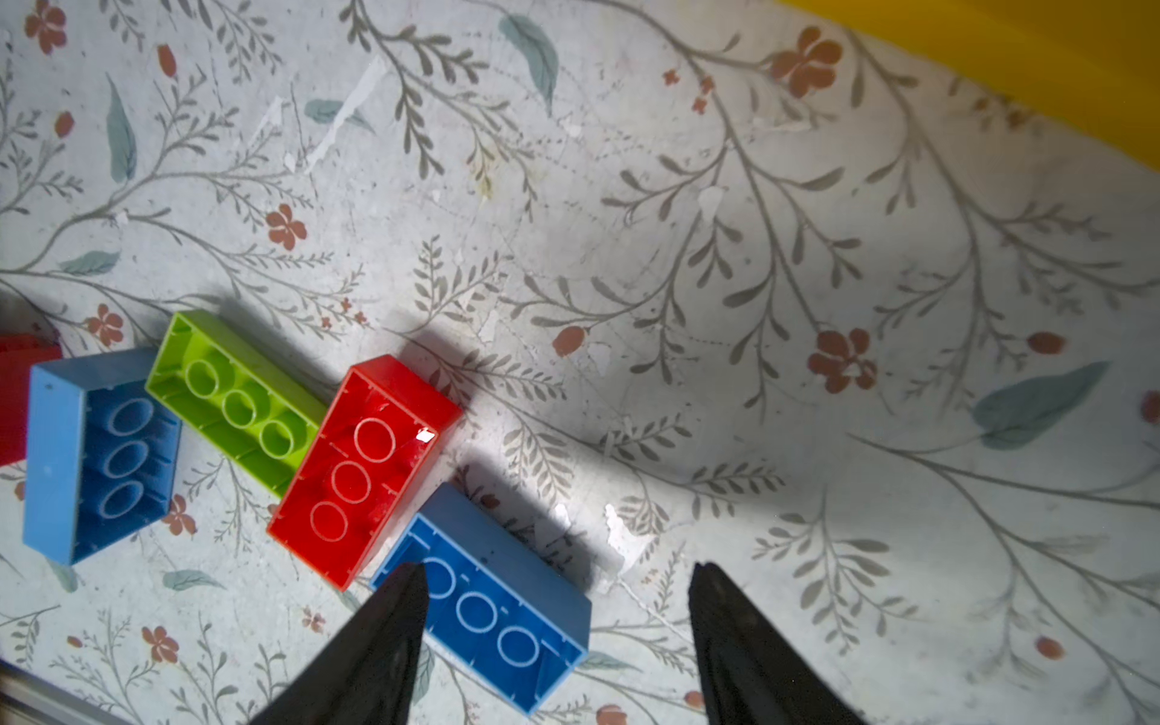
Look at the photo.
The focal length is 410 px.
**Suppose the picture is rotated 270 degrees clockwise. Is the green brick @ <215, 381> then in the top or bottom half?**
bottom

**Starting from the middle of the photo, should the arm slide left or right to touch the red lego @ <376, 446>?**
left

